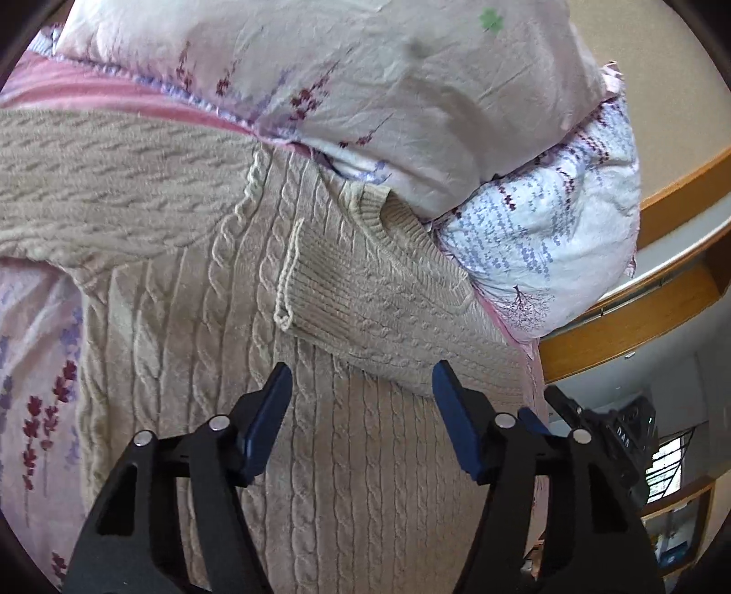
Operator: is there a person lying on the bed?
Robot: no, there's nobody lying on the bed.
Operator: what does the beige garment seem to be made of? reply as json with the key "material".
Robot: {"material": "knitted yarn"}
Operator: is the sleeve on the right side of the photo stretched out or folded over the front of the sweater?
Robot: it's folded over the front of the sweater.
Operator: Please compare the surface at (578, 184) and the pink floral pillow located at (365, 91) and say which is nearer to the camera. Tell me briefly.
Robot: Looks like the pink floral pillow located at (365, 91).
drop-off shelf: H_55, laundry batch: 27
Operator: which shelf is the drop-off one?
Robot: the drop-off shelf is H_55.
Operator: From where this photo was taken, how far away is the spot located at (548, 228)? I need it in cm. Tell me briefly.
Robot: Roughly 30.8 cm from the viewpoint.
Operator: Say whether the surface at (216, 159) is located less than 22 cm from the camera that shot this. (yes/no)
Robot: Yes
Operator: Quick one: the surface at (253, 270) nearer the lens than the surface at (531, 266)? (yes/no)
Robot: Yes
